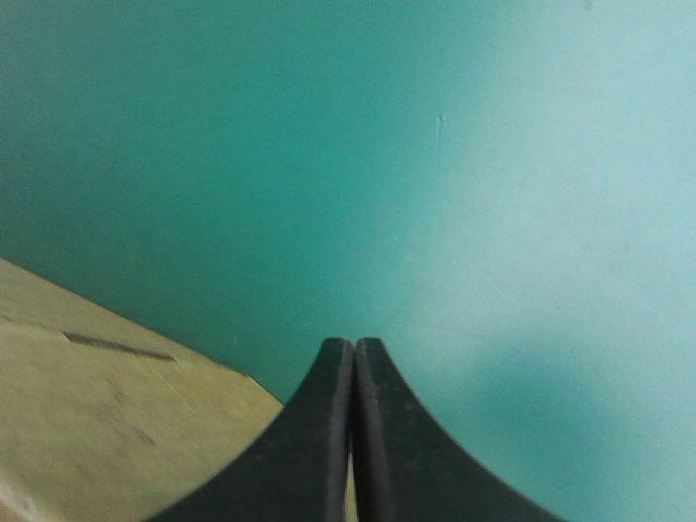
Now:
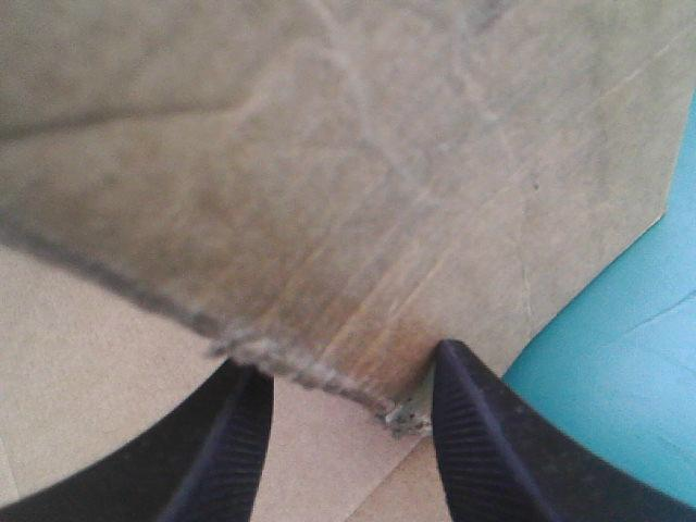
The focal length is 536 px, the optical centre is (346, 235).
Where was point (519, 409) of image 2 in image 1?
on the gripper
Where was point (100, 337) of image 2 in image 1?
out of view
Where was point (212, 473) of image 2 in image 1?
on the gripper
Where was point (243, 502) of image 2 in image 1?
on the gripper
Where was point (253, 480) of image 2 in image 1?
on the gripper
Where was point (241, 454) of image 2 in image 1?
on the gripper
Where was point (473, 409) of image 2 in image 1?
on the gripper
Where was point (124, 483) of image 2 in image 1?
on the gripper
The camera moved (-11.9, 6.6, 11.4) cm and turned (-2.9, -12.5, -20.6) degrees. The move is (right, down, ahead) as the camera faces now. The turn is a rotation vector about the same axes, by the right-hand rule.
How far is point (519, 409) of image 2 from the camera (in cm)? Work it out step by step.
In image 1: it moves with the camera, so can't triangulate
Depth by eye ≈ 8.9 cm
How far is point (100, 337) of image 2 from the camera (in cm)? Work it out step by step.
In image 1: out of view, so can't triangulate
Depth by eye ≈ 26.7 cm
